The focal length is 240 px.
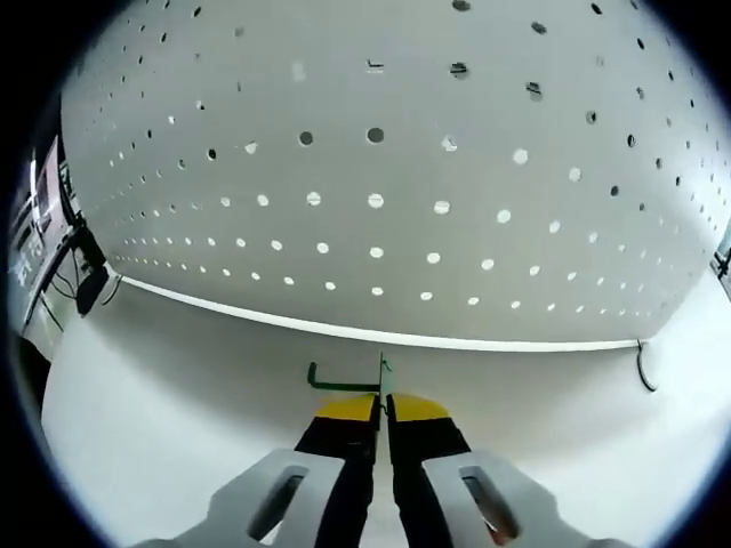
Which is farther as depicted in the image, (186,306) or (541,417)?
(186,306)

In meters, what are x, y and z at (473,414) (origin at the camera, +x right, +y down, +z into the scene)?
(0.057, 0.083, 0.124)

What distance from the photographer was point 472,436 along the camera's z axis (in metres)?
0.115

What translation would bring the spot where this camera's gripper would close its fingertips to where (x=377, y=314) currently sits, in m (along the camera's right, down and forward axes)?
(-0.013, -0.035, 0.019)

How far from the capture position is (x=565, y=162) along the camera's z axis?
64 mm

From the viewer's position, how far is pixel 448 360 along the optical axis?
153 millimetres

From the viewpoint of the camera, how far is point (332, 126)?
7.2 cm

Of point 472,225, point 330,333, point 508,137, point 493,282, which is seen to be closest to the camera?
point 508,137

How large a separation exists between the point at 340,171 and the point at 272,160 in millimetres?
31

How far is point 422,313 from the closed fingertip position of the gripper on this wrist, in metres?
0.041

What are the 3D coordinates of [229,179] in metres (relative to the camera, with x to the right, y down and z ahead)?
(-0.072, -0.048, 0.091)

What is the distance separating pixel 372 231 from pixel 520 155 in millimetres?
69

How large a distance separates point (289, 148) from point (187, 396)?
0.180 m

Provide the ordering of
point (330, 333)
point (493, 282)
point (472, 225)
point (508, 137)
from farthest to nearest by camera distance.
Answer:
point (330, 333)
point (493, 282)
point (472, 225)
point (508, 137)

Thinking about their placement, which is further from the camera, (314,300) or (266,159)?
(314,300)

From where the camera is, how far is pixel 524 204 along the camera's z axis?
0.268 feet

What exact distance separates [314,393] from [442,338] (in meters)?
0.092

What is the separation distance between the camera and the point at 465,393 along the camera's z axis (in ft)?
0.444

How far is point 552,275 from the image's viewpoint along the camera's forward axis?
10.4cm

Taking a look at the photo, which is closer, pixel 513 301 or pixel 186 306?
pixel 513 301

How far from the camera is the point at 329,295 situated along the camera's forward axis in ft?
0.462

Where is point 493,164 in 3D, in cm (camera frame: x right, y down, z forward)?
(4.1, -4.2, 7.4)

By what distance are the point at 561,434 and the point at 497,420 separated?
55 millimetres

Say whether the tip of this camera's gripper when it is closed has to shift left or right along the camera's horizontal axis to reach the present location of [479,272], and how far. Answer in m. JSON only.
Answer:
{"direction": "right", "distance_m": 0.037}

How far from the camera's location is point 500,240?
0.316 feet

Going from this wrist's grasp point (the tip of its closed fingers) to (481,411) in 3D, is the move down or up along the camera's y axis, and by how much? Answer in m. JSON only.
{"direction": "down", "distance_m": 0.026}

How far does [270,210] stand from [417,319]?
103mm
